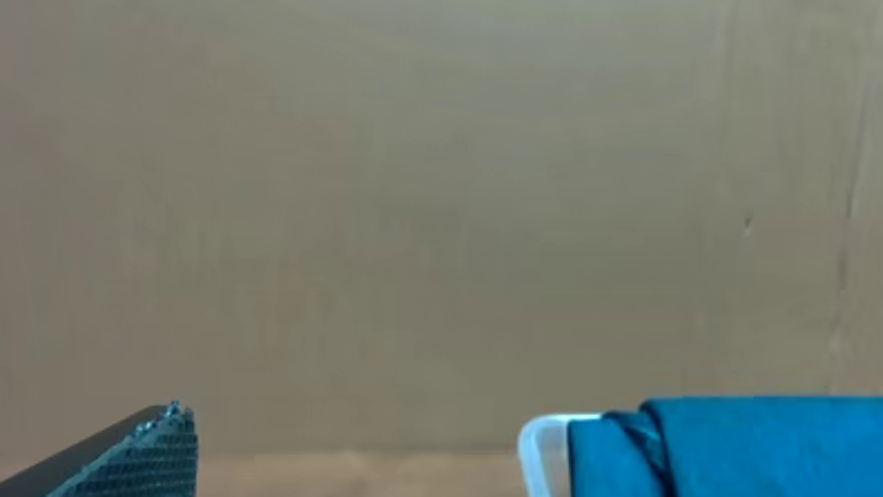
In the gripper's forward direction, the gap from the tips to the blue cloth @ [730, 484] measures 19cm.
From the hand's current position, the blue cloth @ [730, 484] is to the right.
